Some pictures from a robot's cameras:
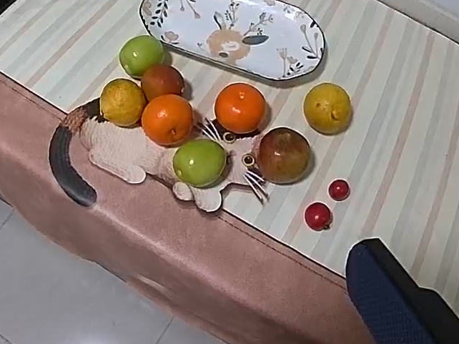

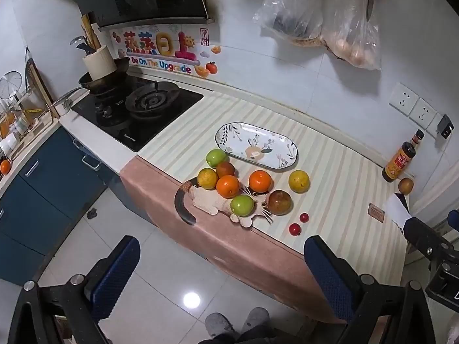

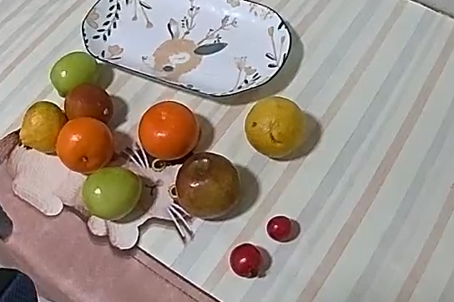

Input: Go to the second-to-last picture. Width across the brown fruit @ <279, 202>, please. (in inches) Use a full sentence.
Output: Edge to edge, the brown fruit @ <279, 202> spans 2.8 inches.
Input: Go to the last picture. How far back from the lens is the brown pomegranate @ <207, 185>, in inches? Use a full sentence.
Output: The brown pomegranate @ <207, 185> is at a depth of 19.1 inches.
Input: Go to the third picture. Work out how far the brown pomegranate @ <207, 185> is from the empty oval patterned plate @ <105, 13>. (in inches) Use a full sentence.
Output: distance from the brown pomegranate @ <207, 185> to the empty oval patterned plate @ <105, 13> is roughly 12.5 inches
